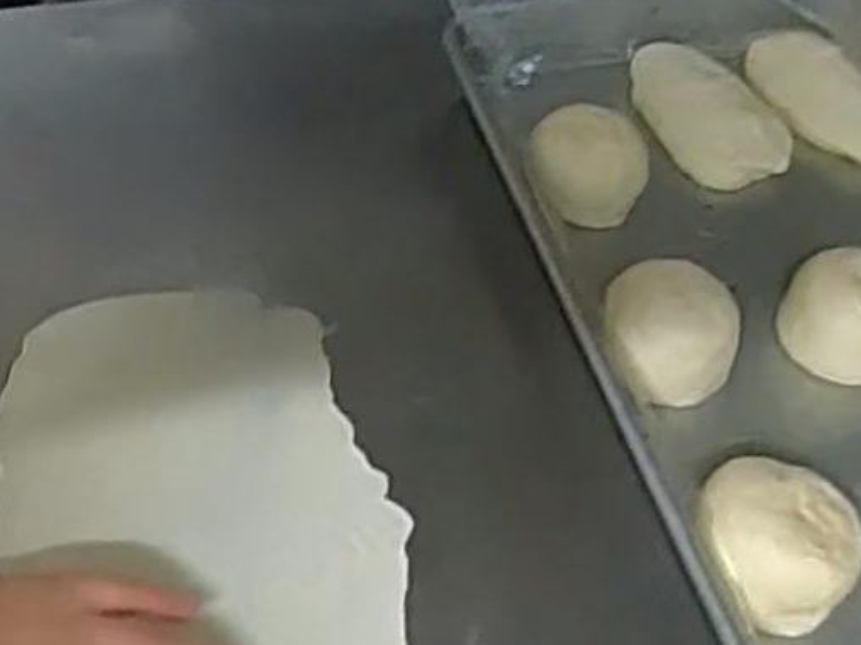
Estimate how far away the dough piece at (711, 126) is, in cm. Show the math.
Edge pixels: (637, 49), (766, 177)
Actual size ≈ 10.9 cm
Size in the image = √((766 − 637)² + (177 − 49)²) = 182 px
Focal length ≈ 1170 px
Depth = focal length × actual size / size in the image = 1170 × 10.9 / 182 = 70.1 cm
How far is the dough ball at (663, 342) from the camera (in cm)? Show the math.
Edge pixels: (671, 258), (671, 407)
Actual size ≈ 7.4 cm
Size in the image = 407 − 258 = 149 px
Depth = focal length × actual size / size in the image = 1170 × 7.4 / 149 = 58.1 cm
